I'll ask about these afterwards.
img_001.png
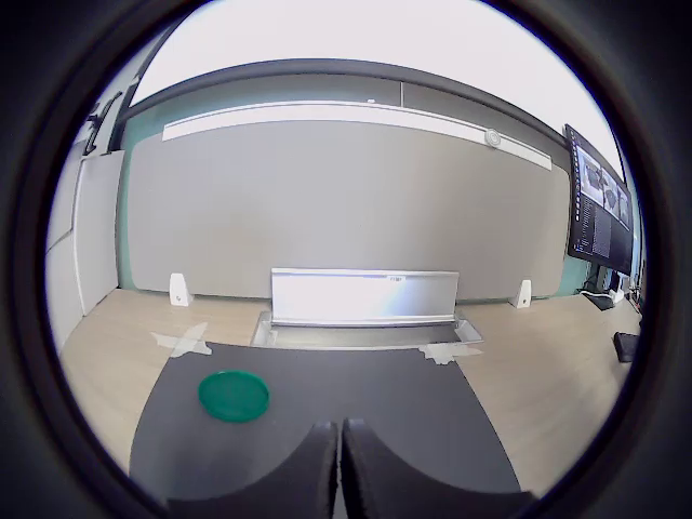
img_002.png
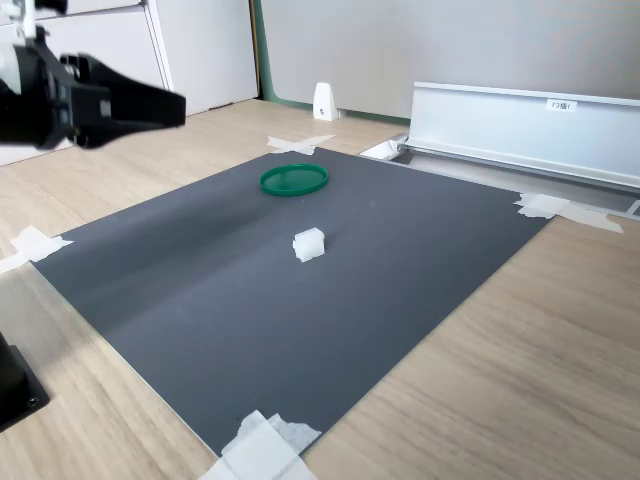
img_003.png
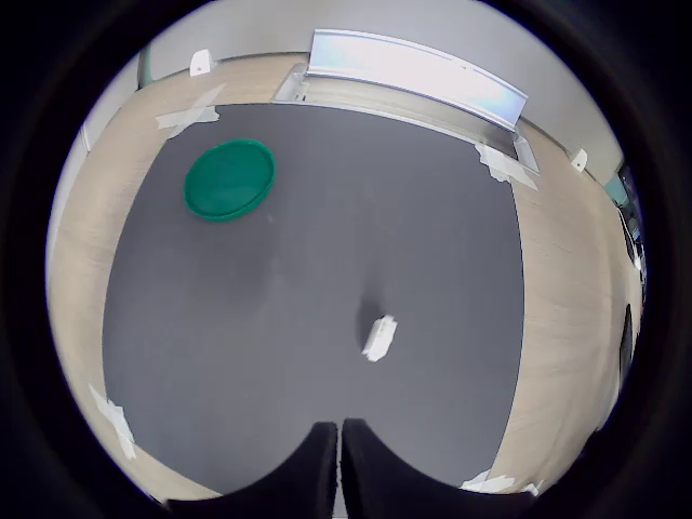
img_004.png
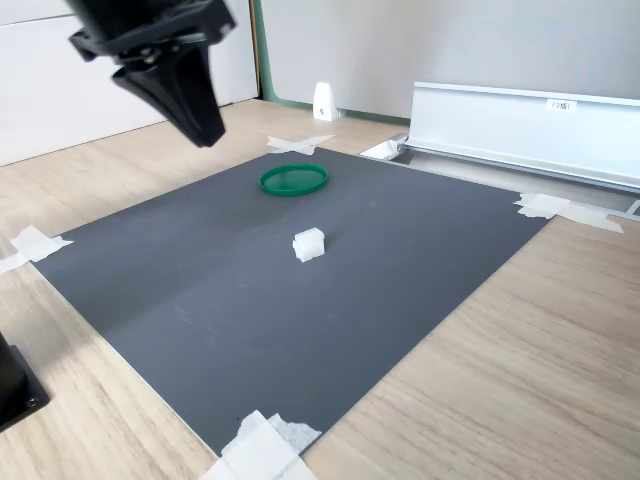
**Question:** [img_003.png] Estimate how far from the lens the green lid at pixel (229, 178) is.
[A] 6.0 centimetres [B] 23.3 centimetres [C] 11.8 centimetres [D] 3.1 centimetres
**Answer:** [B] 23.3 centimetres

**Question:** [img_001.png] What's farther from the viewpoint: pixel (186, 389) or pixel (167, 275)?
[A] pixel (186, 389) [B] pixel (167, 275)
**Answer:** [B] pixel (167, 275)

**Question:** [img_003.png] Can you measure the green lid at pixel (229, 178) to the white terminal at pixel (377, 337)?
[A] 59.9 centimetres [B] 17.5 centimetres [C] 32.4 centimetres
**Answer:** [B] 17.5 centimetres

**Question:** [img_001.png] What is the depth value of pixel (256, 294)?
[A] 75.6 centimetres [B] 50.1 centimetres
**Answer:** [B] 50.1 centimetres

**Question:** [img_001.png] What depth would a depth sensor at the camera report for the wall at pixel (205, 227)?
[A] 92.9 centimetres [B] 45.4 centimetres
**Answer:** [B] 45.4 centimetres

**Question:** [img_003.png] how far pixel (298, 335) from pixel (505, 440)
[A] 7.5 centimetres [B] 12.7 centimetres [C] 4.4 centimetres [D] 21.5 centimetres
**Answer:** [D] 21.5 centimetres

